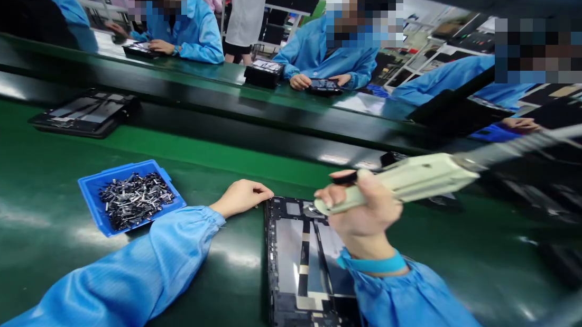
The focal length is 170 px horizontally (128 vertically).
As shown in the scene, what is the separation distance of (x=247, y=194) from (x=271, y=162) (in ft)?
0.76

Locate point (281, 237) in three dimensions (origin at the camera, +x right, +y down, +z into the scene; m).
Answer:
(-0.017, 0.172, 0.290)

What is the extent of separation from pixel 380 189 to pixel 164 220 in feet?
0.87

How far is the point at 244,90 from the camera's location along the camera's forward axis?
2.668 ft

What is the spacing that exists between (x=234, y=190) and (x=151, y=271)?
0.590 ft

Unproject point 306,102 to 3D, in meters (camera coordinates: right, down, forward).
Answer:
(0.064, -0.421, 0.969)

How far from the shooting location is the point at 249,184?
0.30 m

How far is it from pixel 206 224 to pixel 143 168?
0.666ft

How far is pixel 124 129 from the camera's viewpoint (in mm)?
342

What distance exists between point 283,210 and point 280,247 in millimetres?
84

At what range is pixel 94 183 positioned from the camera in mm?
187

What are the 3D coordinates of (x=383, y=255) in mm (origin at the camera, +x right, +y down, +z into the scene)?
(98, 139, 221)

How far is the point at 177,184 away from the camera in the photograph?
11.88 inches

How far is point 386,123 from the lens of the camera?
108.0 centimetres

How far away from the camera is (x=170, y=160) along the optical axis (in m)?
0.34

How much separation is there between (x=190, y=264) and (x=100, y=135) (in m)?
0.44

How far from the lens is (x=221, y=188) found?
0.34 m

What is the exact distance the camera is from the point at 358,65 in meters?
1.21
